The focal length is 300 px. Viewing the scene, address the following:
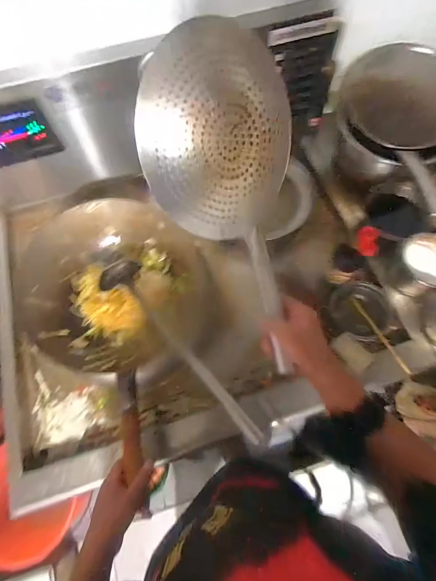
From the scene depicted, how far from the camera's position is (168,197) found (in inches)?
23.00

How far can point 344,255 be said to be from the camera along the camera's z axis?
0.666 m

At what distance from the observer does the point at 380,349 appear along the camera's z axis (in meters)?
0.680

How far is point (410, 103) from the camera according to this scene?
71.5 cm

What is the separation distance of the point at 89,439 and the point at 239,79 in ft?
2.457

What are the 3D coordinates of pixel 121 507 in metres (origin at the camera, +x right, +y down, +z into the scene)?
(-0.139, 0.312, 0.435)

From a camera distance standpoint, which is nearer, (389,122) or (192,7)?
(192,7)

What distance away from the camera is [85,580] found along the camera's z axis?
0.386 meters

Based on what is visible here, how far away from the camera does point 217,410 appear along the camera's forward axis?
2.276 feet

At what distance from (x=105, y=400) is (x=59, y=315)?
0.743ft

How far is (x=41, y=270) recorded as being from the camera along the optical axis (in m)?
0.694

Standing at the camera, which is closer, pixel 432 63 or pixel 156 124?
pixel 156 124

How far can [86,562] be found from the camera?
0.393 metres

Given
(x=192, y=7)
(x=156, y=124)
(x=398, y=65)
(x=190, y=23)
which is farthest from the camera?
(x=398, y=65)

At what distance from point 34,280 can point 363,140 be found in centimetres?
84.2

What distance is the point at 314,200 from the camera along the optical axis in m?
0.826

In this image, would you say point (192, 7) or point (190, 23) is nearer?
point (190, 23)

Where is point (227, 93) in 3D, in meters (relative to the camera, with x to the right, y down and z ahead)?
(0.014, -0.310, 0.477)

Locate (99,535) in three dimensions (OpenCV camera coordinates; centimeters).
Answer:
(-16.1, 33.3, 41.2)

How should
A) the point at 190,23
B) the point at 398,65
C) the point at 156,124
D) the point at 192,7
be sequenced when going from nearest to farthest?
the point at 190,23 → the point at 156,124 → the point at 192,7 → the point at 398,65

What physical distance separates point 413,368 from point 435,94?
616 millimetres

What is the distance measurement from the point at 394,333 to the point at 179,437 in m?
0.547

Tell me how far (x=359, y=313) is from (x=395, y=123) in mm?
479
